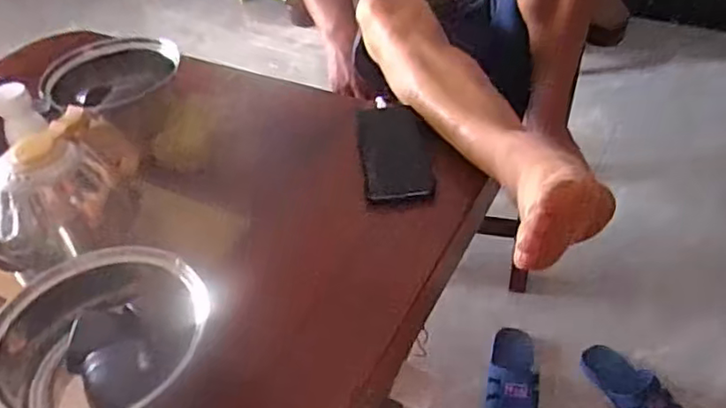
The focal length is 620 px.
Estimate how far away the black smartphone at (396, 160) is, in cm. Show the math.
Edges: (396, 105), (396, 202)
True size across the view ≈ 11.5 cm
Size in pixels = 202 - 105 = 97 px
Distance from the camera = focal length × true size / size in pixels = 620 × 11.5 / 97 = 73.5 cm
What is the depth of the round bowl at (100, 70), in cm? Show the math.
Edges: (38, 91), (180, 55)
True size across the view ≈ 18.1 cm
Size in pixels = √((180 - 38)² + (91 - 55)²) = 146 px
Distance from the camera = focal length × true size / size in pixels = 620 × 18.1 / 146 = 76.9 cm
